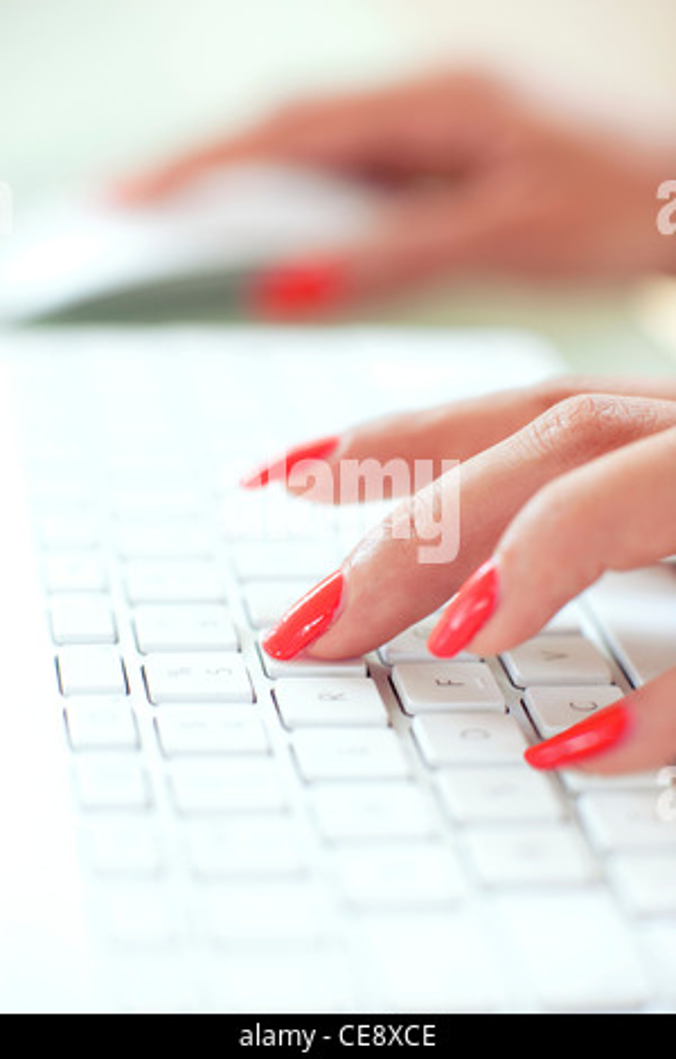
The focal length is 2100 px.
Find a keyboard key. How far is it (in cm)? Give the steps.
Location: (575, 951)
Opposite edges: (510, 897), (641, 1006)
Apparent span = √((641 − 510)² + (1006 − 897)²) = 170 px
Real span ≈ 2.2 cm
Depth = focal length × real span / apparent span = 2100 × 2.2 / 170 = 27.2 cm
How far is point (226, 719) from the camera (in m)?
0.311
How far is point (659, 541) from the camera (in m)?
0.324
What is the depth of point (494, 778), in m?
0.301
